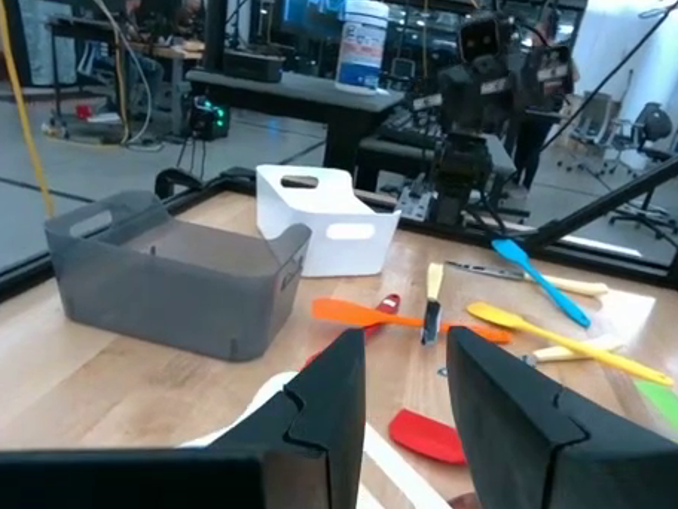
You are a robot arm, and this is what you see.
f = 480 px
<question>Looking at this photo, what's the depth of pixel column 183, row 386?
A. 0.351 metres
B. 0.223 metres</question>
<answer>A</answer>
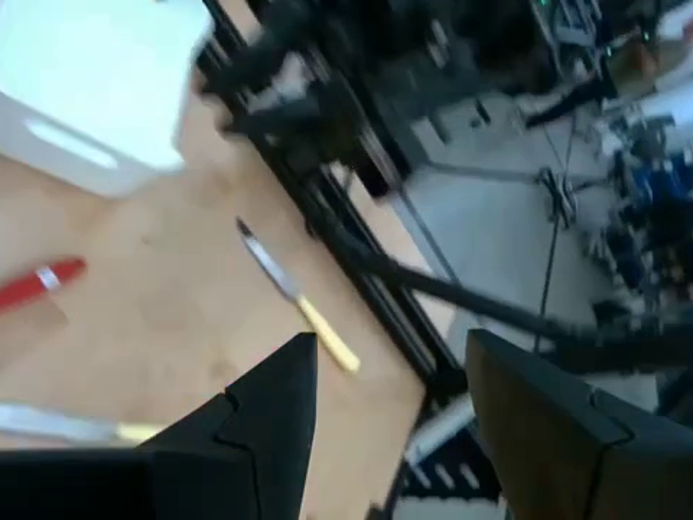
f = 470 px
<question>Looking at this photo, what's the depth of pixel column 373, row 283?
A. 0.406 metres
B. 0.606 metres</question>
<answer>B</answer>
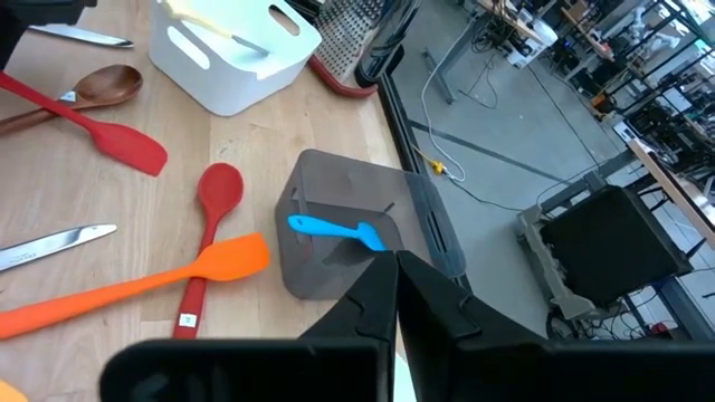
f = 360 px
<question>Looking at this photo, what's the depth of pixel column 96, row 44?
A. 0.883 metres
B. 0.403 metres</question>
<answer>B</answer>
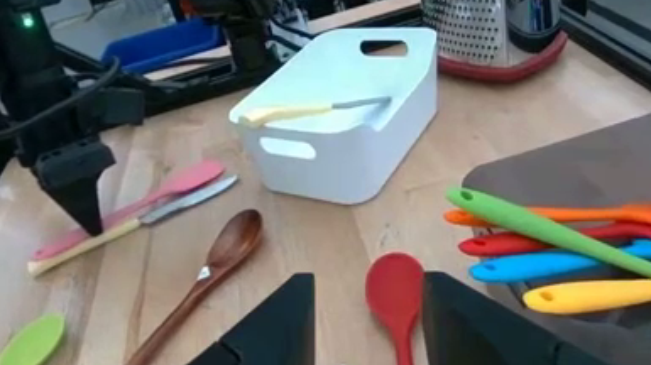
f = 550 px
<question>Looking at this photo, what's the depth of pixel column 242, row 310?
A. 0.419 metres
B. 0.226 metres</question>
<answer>A</answer>
